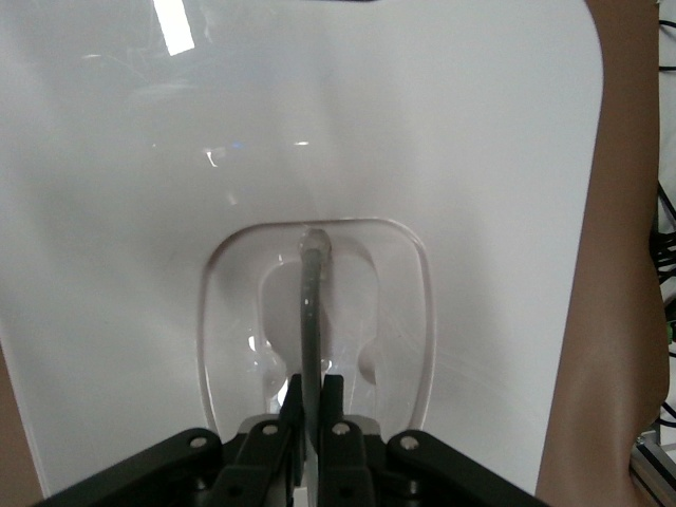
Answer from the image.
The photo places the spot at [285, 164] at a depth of 15.5 cm.
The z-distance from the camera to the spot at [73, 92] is 13.9 cm.
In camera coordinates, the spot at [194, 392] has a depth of 16.6 cm.
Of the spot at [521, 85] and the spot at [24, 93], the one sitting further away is the spot at [521, 85].
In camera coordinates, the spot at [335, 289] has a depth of 16.2 cm.
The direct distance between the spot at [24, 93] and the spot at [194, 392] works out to 12.3 cm.
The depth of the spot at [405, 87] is 15.8 cm.
